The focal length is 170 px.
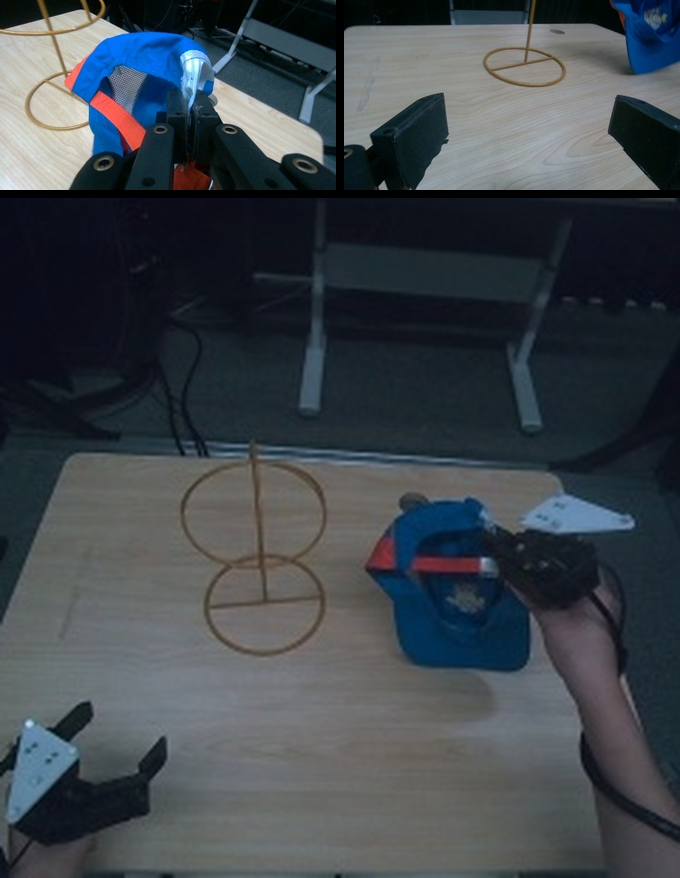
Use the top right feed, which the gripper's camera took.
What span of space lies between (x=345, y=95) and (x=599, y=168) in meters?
0.31

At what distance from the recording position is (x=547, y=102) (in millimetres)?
250

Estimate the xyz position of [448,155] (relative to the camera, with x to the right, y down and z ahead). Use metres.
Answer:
(-0.061, 0.059, 0.167)

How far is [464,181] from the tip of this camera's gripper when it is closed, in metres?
0.09

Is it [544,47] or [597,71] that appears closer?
[597,71]

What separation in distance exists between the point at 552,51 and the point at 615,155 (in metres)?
0.29

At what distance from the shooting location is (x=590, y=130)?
0.21 meters

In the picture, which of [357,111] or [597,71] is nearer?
[357,111]

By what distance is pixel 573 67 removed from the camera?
0.35 m

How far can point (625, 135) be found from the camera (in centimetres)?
8.3

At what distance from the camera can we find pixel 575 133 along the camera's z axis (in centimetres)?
20.7

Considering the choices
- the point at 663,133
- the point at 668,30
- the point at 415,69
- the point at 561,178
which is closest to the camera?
the point at 663,133

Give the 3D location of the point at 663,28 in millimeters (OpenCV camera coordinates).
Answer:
(302, -135, 342)

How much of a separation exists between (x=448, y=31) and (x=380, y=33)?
0.500 ft

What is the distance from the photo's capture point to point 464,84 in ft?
0.88

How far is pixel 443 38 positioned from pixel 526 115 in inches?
12.16

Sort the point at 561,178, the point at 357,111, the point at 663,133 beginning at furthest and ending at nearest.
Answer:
the point at 357,111 → the point at 561,178 → the point at 663,133

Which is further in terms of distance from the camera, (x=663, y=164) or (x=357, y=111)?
(x=357, y=111)

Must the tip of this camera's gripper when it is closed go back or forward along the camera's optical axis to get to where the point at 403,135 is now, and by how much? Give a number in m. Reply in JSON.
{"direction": "back", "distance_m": 0.055}

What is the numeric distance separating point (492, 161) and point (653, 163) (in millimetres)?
129

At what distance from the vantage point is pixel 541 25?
59.9 centimetres

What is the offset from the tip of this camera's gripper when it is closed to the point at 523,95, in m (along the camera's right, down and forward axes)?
(0.008, -0.007, 0.145)

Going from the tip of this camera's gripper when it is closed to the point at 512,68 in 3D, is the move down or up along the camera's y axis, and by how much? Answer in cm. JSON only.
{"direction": "up", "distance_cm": 5.8}

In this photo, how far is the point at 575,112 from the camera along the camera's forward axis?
0.787 feet

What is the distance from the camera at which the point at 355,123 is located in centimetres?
18.7

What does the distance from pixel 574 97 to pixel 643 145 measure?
20.2cm

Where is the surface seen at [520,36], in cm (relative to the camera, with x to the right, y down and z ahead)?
(2.3, -16.7, 48.5)
